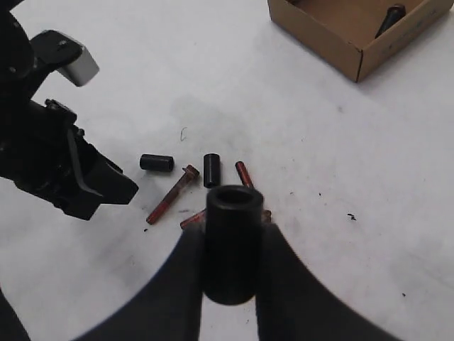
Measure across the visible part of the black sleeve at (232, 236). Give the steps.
True size ≈ 3.7 cm
Edge pixels: (230, 305), (235, 186)
Size in the image = √((235 − 230)² + (305 − 186)²) = 119 px
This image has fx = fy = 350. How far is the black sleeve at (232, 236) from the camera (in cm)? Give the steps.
Depth = focal length × true size / size in the image = 350 × 3.7 / 119 = 10.9 cm
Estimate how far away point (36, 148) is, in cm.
25.4
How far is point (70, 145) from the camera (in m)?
0.265
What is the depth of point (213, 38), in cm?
46.3
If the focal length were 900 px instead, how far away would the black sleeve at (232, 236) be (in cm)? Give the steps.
Depth = focal length × true size / size in the image = 900 × 3.7 / 119 = 28.0 cm
